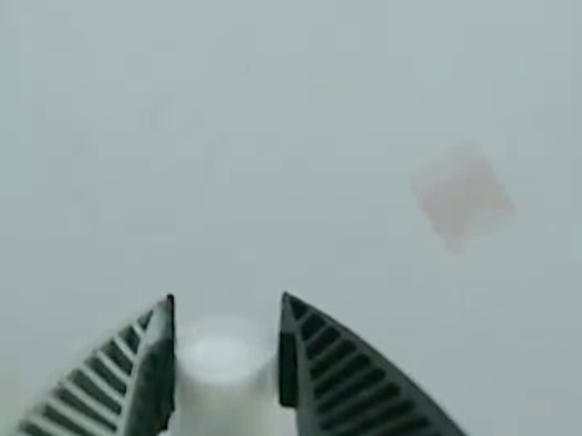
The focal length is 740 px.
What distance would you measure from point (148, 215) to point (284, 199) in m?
0.10

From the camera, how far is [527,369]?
0.60 meters

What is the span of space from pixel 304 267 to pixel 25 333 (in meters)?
0.21

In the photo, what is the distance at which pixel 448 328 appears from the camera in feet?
1.90

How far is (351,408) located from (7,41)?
0.45 metres

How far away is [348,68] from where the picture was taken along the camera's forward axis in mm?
522

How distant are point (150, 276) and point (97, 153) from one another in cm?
9.8

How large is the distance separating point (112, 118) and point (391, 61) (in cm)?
19.9

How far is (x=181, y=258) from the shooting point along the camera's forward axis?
541mm

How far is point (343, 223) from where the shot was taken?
1.801ft

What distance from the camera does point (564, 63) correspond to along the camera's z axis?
21.33 inches

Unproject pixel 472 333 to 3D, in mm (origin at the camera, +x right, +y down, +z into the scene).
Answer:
(143, 91, 583)

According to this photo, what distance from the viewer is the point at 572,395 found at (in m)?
0.61

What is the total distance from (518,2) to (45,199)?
361 mm

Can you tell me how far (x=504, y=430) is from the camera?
1.992 feet

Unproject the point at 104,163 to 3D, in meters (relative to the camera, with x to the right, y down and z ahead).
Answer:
(-0.131, -0.038, 0.515)

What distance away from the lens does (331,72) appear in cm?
52.2

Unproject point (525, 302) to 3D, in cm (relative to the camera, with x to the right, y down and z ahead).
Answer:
(18.3, 6.6, 58.1)
